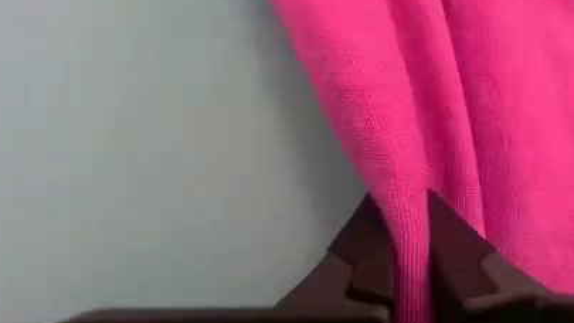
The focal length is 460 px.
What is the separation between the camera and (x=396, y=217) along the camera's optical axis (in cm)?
8.7

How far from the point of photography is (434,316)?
7.2cm

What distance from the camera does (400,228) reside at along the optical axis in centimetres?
8.4

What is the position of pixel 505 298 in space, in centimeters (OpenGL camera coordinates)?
(2.8, -1.8, -5.8)

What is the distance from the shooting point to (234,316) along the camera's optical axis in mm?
36

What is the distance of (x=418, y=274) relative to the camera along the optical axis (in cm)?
7.6

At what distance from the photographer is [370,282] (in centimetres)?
6.4

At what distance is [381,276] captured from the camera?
67mm

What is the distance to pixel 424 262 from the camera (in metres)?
0.075

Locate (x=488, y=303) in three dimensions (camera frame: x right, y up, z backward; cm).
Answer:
(2.6, -1.8, -5.6)

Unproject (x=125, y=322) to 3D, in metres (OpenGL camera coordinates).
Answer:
(-0.012, -0.012, -0.038)

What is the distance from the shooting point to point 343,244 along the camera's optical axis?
0.078 meters
